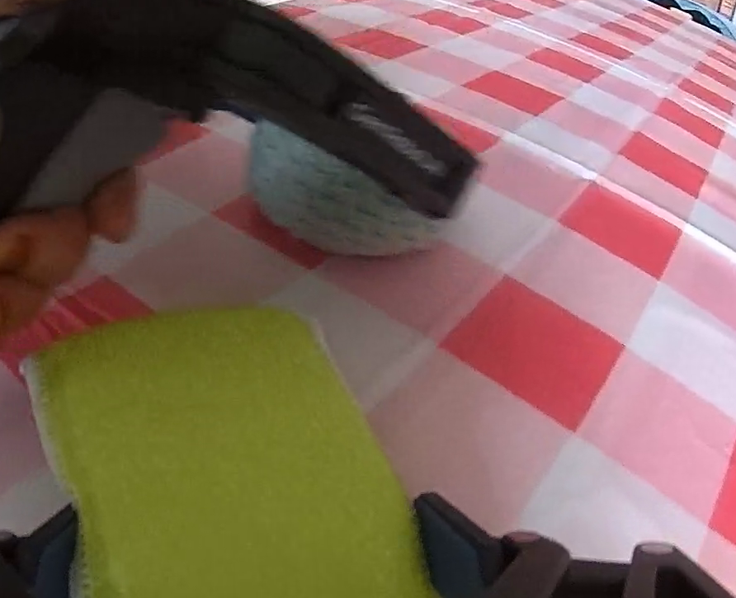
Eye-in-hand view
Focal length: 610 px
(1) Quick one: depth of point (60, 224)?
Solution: Maybe 5.3 inches.
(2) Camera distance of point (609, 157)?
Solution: About 12.9 inches from the camera.
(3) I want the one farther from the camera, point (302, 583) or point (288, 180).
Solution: I think point (288, 180).
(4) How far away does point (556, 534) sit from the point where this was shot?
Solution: It's 6.1 inches away.
